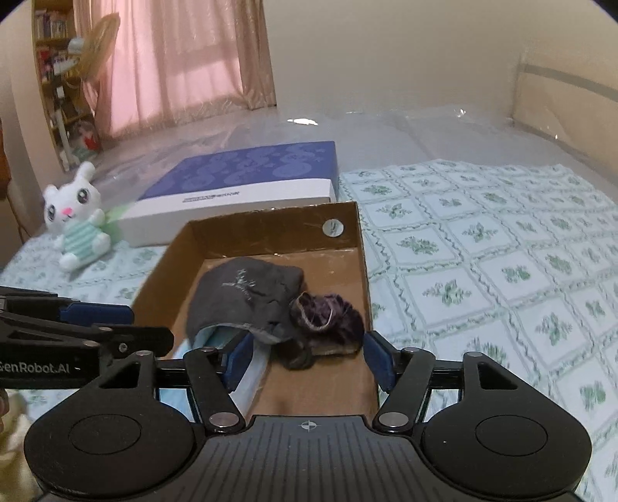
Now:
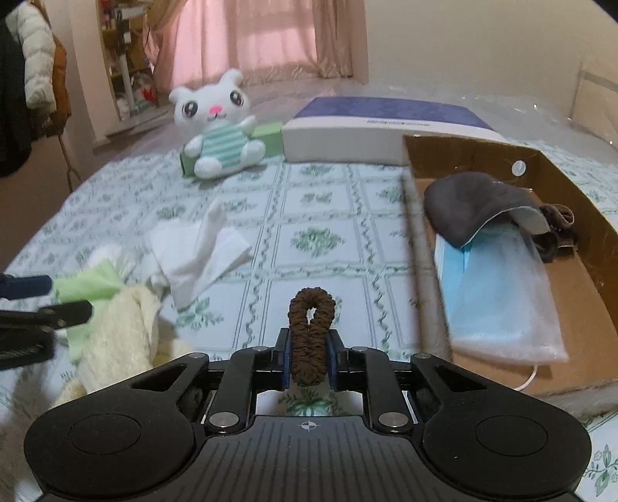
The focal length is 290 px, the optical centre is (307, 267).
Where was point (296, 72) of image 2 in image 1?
[225, 106]
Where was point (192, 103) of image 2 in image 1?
[52, 207]
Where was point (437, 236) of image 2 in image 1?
[185, 339]
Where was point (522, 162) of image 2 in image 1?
[335, 221]
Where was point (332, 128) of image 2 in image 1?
[150, 215]
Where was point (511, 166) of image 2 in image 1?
[321, 228]
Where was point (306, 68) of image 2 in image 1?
[235, 101]
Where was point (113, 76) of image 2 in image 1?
[54, 128]
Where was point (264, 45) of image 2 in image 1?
[193, 82]
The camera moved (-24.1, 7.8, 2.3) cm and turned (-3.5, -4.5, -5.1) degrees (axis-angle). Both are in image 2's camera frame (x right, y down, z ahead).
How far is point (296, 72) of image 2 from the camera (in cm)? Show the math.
In image 1: (225, 106)
Lens distortion: too large to triangulate
Depth by eye ≈ 161.4 cm
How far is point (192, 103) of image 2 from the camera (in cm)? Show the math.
In image 1: (52, 207)
Lens distortion: too large to triangulate
Depth by eye ≈ 36.2 cm
